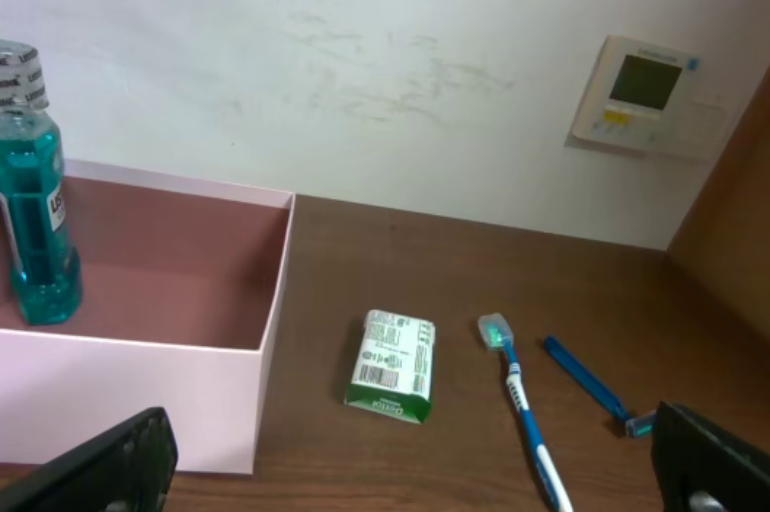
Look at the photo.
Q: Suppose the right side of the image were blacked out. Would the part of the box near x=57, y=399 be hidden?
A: no
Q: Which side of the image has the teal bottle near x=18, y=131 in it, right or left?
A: left
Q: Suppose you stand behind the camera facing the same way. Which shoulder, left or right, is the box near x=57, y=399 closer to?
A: left
